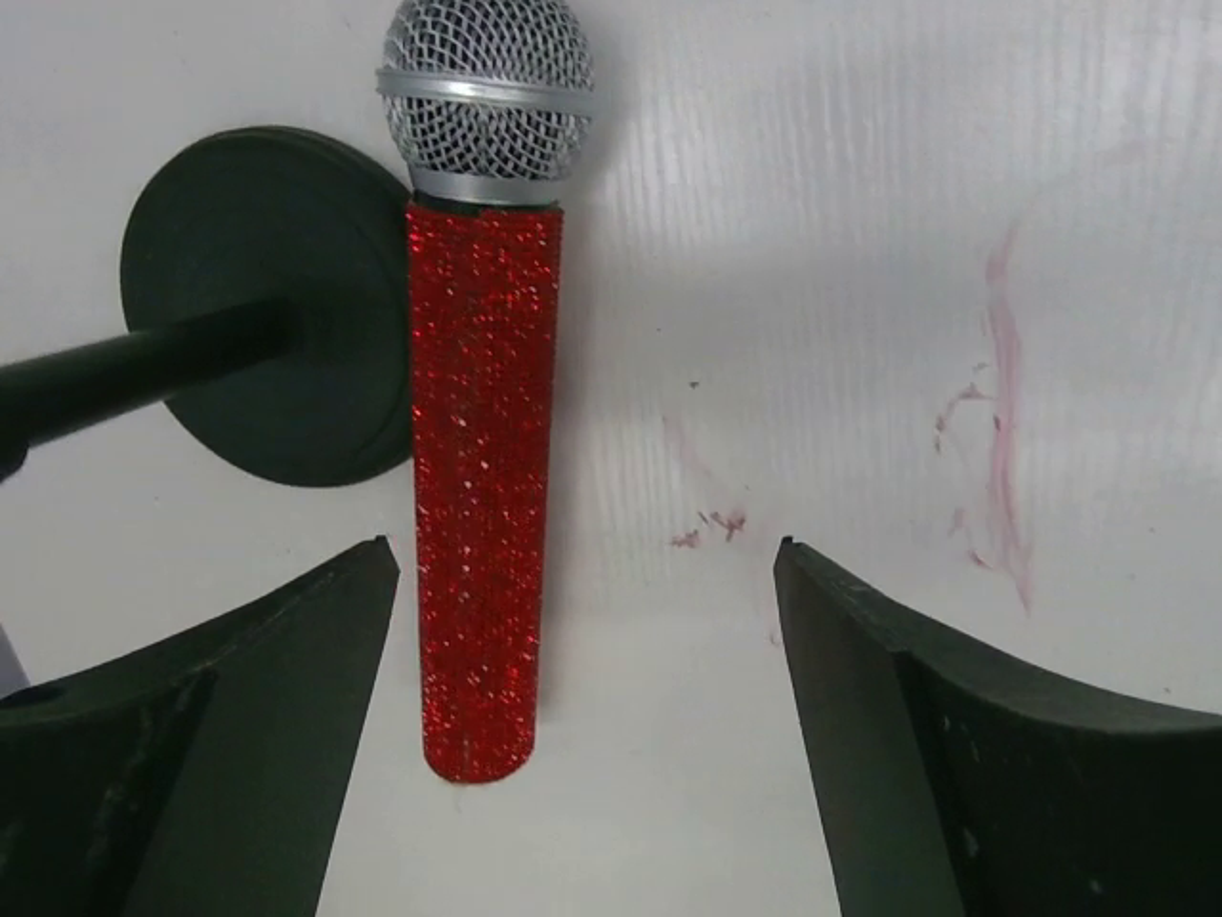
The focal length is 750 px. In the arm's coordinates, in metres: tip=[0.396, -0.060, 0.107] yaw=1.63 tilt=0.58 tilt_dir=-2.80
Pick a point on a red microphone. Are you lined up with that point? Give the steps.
Red microphone: at (485, 81)
Spot straight below the gripper: (647, 440)
Error right in the image ≈ -0.027 m
Error up in the image ≈ 0.093 m
Image right, in the arm's axes = (cos(yaw), sin(yaw)) = (cos(1.63), sin(1.63)) = (-0.059, 0.998)
Image up, in the arm's axes = (-sin(yaw), cos(yaw)) = (-0.998, -0.059)
Move = error right × image right + error up × image up = -0.027 × (-0.059, 0.998) + 0.093 × (-0.998, -0.059) = (-0.091, -0.032) m
Goal = tip + move = (0.396, -0.060) + (-0.091, -0.032) = (0.305, -0.092) m
Length of the move = √((-0.091)² + (-0.032)²) = 0.096 m
Lined up (within 0.02 m)? 0.096 ≥ 0.02, so no
